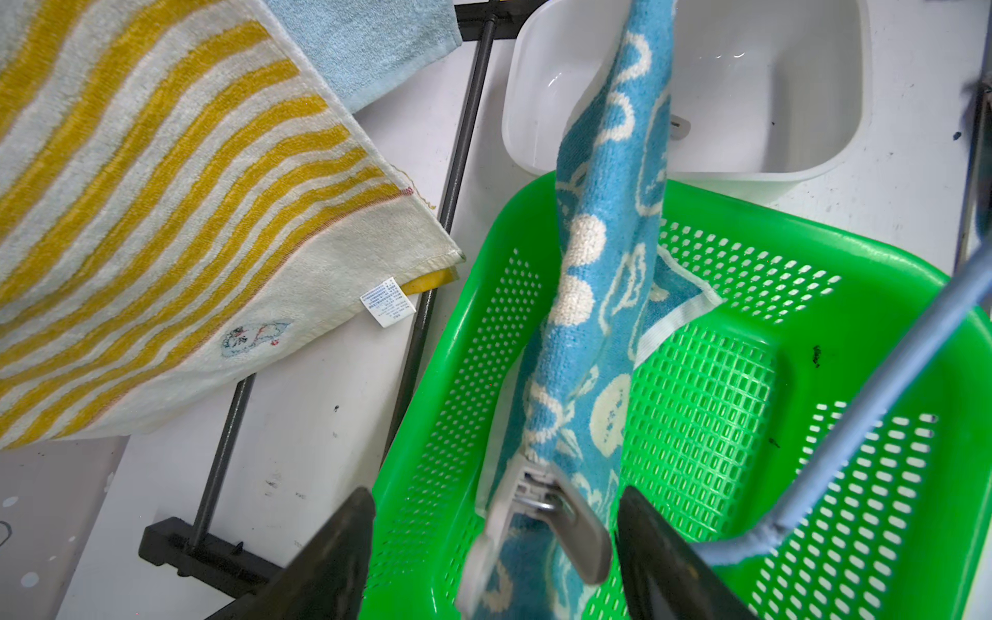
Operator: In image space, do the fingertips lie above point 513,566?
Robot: yes
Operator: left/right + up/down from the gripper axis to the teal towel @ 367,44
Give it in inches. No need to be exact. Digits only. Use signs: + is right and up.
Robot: (-4, +5)
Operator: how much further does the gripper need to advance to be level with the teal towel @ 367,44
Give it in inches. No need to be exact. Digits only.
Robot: 12
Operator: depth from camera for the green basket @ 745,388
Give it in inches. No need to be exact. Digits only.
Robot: 10
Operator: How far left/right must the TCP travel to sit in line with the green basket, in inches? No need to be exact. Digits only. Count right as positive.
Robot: +7
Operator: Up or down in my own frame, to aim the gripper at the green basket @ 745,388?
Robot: down
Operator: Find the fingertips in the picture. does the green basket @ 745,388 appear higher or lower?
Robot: higher
